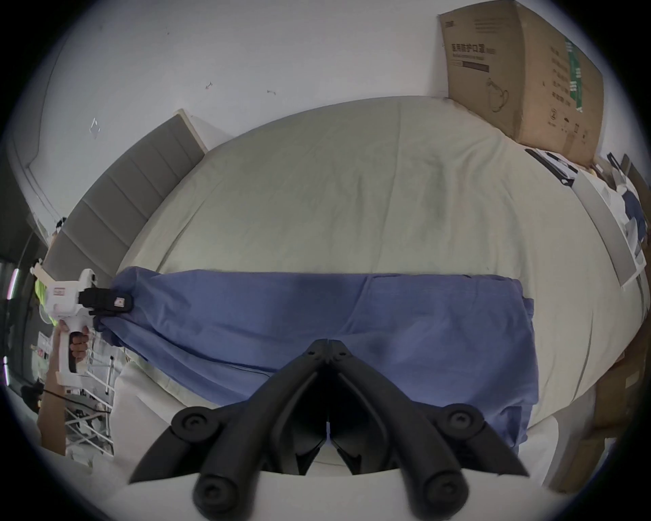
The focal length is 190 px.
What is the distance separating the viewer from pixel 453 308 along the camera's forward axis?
0.158 m

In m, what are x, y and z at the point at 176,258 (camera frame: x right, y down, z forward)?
(-0.334, -0.005, 0.352)

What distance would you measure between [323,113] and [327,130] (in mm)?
293

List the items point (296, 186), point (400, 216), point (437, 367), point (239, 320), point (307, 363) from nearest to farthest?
point (307, 363), point (437, 367), point (239, 320), point (400, 216), point (296, 186)

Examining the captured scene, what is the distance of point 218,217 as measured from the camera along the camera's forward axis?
1.253ft

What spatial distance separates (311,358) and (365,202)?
0.245 m

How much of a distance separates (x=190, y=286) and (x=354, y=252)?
0.263 meters

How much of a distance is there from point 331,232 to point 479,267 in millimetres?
194

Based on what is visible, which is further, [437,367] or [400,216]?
[400,216]

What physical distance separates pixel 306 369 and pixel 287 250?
20.6cm

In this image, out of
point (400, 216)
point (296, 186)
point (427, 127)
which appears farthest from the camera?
point (427, 127)

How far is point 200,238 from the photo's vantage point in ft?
1.180

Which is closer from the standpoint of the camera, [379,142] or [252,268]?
[252,268]

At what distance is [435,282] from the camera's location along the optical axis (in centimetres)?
18.0

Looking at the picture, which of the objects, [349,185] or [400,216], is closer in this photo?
[400,216]

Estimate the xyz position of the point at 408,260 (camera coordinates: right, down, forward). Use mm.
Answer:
(94, -1, 207)

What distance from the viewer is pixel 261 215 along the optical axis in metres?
0.332

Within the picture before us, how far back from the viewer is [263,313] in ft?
0.681

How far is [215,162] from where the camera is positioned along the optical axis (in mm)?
699

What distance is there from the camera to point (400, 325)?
16.5 cm

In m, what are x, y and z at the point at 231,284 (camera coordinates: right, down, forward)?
(-0.130, 0.032, 0.248)

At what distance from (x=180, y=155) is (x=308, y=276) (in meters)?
1.198

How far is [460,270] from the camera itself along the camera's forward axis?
0.181 m
